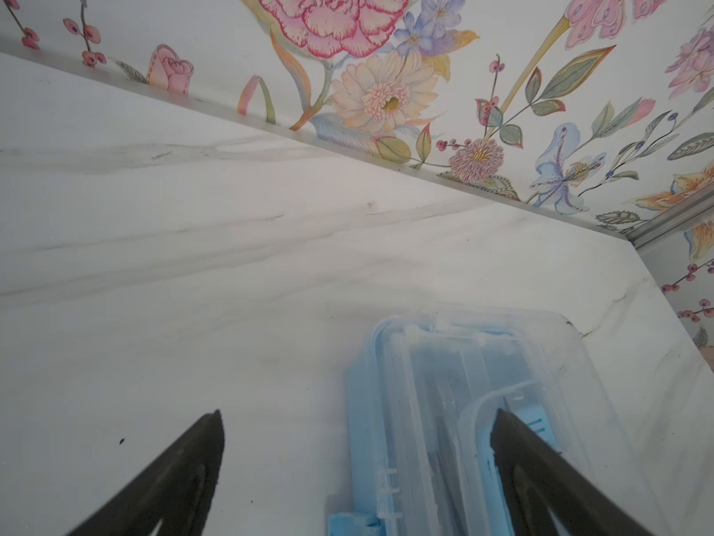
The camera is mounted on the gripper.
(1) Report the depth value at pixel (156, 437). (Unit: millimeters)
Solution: That's 206 mm.
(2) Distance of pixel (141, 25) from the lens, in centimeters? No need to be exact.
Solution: I'd say 33 cm.
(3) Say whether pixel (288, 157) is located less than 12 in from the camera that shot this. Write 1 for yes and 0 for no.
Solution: 0
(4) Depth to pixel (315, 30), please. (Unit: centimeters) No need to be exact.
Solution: Maybe 34 cm.
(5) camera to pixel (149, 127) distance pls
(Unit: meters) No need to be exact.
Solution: About 0.33 m.
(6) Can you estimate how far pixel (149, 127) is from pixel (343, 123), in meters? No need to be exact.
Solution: My estimate is 0.24 m.
